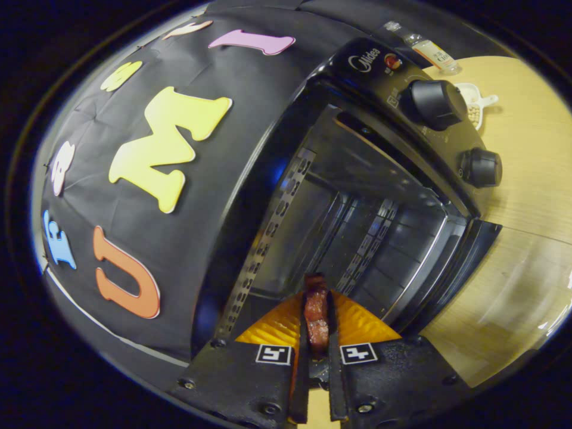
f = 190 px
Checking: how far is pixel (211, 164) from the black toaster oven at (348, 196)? 35.3 centimeters
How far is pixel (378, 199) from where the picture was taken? 21.0 centimeters
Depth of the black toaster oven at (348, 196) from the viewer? 27.8 centimeters
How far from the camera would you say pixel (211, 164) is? 44.7 centimeters
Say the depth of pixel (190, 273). 44.9 centimeters
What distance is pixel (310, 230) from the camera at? 30.8 centimeters
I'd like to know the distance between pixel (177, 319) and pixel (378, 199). 65.3 centimeters
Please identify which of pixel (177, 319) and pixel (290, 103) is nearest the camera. Pixel (290, 103)
